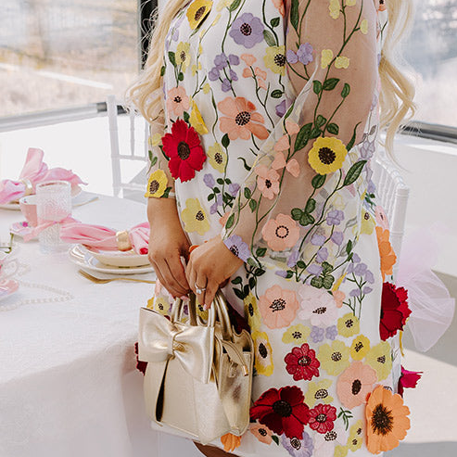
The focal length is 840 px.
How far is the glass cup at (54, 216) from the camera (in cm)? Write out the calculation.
Endpoints: (52, 181), (56, 252)
Actual size ≈ 13.9 cm
Apparent size = √((56 − 52)² + (252 − 181)²) = 71 px
Depth = focal length × actual size ÷ apparent size = 840 × 13.9 ÷ 71 = 164.5 cm
